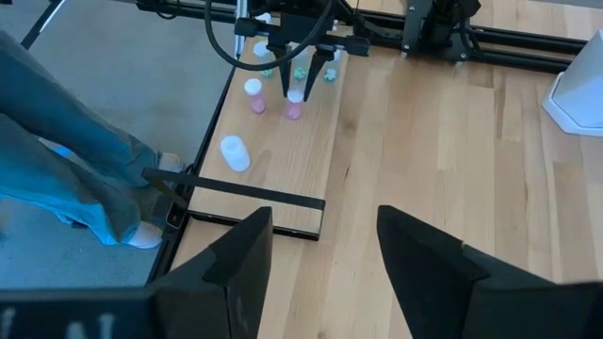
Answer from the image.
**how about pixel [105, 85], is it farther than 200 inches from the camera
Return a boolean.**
False

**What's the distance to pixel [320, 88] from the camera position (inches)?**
20.9 inches

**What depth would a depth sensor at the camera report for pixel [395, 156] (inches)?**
20.6 inches

